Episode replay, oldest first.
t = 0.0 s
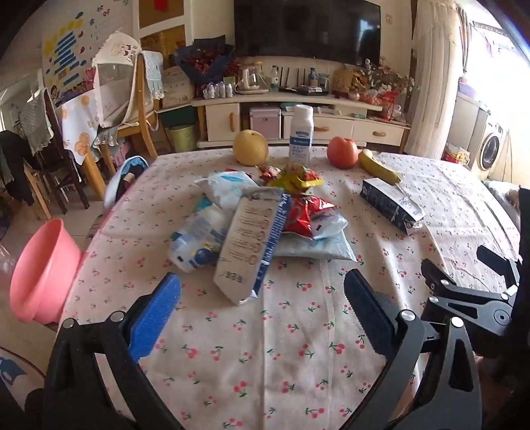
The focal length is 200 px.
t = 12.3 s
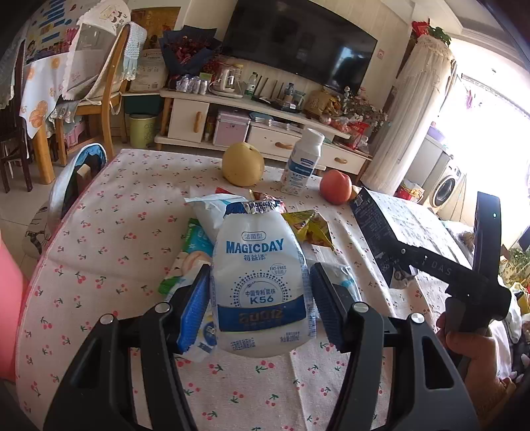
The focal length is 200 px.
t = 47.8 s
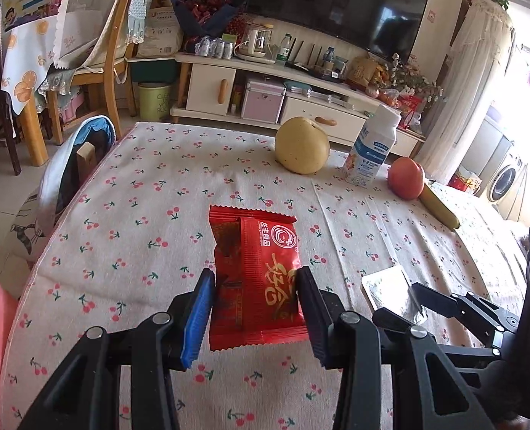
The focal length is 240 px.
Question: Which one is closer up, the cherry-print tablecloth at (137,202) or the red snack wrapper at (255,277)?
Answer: the red snack wrapper

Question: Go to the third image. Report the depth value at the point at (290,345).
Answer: ~16.3 cm

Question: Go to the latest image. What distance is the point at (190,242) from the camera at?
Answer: ~21.0 cm

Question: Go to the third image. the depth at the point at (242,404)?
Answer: ~12.1 cm

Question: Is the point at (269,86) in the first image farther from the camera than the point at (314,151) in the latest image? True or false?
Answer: true

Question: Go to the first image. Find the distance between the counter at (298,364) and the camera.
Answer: ~15.7 cm

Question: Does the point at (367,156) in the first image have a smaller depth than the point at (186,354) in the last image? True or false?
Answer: false

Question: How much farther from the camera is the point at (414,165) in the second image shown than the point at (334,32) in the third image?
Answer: 69.4 cm

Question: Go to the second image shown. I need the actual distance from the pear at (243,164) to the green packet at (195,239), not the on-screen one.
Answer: ~17.1 cm

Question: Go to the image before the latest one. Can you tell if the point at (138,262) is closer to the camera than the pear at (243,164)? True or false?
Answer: true

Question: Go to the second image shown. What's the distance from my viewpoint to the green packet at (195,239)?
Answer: ~22.8 cm

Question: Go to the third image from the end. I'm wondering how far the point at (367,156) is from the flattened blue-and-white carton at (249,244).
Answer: ~38.1 cm

